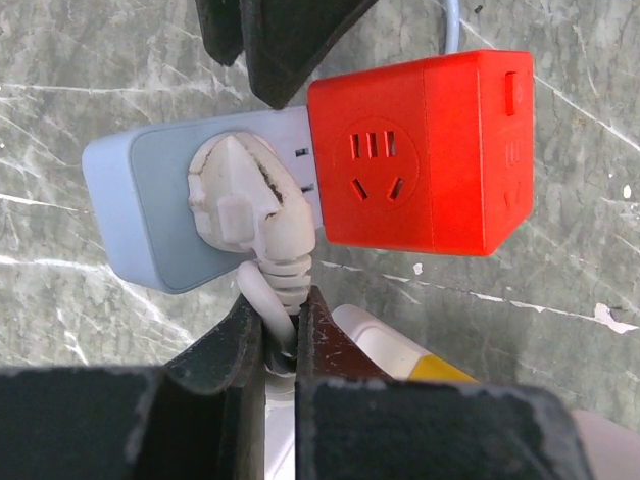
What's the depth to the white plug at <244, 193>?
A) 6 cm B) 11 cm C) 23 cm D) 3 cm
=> B
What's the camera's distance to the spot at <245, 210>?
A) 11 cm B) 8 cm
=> A
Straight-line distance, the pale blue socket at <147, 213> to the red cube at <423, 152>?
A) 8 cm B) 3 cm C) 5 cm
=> A
